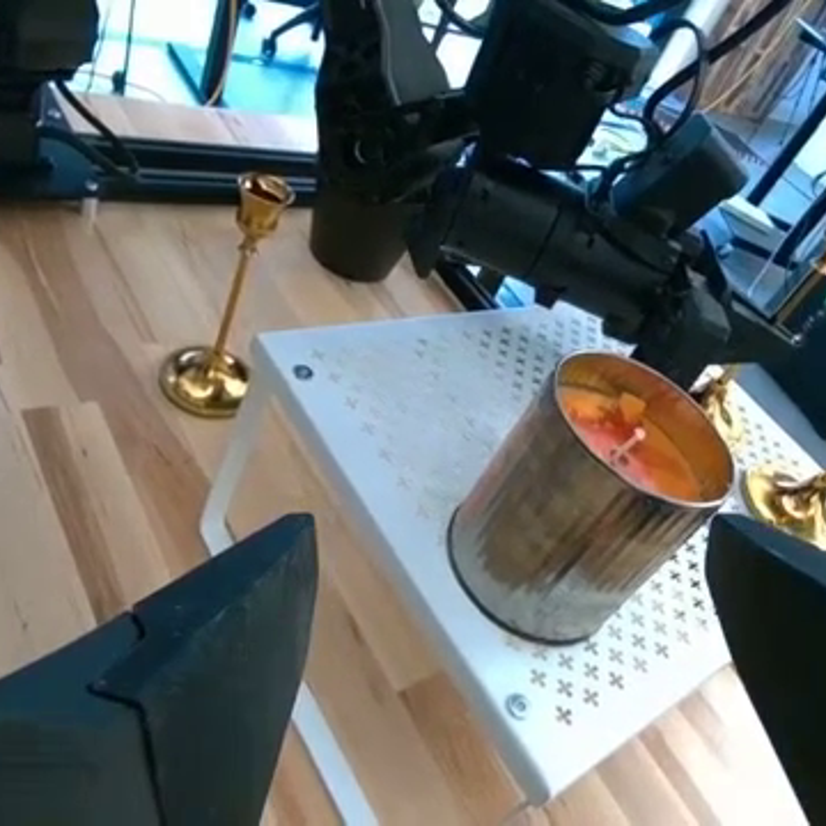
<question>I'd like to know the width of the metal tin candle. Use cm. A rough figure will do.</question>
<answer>7cm</answer>
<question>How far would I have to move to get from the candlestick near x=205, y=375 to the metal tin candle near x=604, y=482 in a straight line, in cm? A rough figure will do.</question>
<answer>36cm</answer>
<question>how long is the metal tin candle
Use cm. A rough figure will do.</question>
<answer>12cm</answer>
